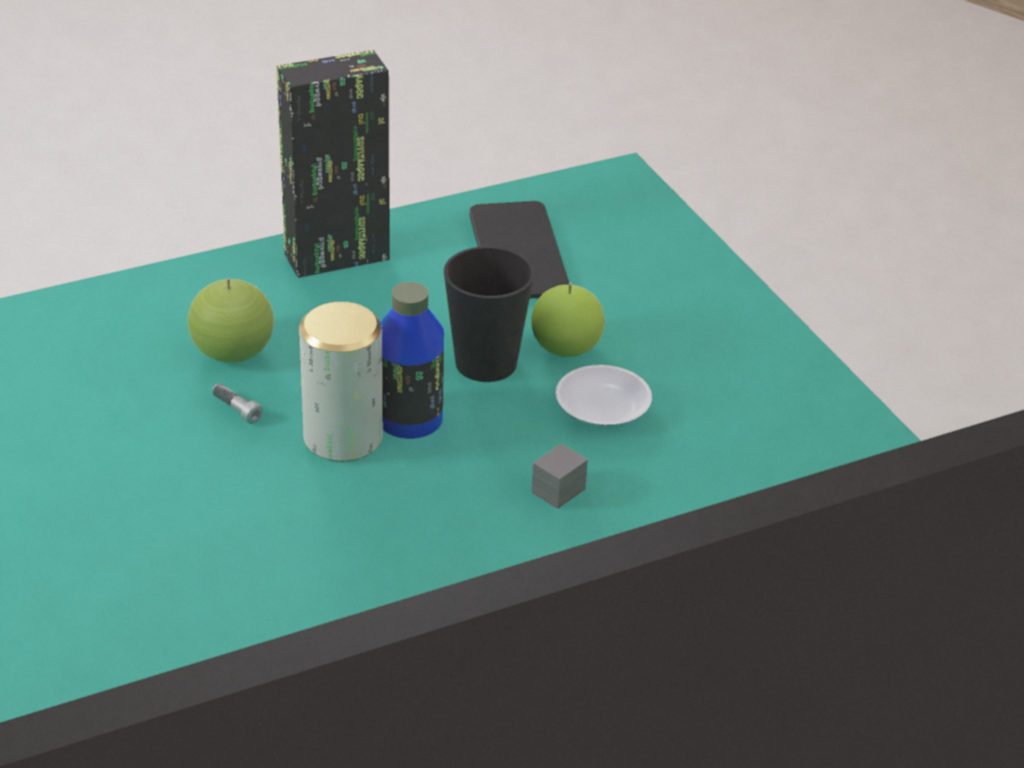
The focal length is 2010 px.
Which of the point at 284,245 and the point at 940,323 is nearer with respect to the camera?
the point at 284,245

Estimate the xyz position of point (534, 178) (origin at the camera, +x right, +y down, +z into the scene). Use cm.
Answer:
(2.3, -20.8, 203.7)

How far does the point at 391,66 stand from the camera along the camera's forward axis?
3920 millimetres

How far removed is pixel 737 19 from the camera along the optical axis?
4.123 metres

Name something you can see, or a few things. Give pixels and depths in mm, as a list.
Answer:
- block [559, 476]: 1622 mm
- can [341, 381]: 1620 mm

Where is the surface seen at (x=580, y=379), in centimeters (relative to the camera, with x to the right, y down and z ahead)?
(6.0, -0.4, 176.0)

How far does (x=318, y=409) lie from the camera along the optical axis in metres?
1.644

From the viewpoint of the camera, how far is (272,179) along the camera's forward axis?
3582 mm

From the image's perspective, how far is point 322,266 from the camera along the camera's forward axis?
1887 mm

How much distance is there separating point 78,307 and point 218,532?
34.1 centimetres

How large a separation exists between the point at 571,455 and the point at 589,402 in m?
0.112

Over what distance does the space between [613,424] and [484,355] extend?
132 millimetres

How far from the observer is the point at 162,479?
1652 mm

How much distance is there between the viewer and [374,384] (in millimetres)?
1641

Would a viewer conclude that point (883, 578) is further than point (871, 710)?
No

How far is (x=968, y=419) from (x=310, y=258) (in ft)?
5.012

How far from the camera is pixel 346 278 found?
74.30 inches

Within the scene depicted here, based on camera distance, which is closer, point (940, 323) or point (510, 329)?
point (510, 329)
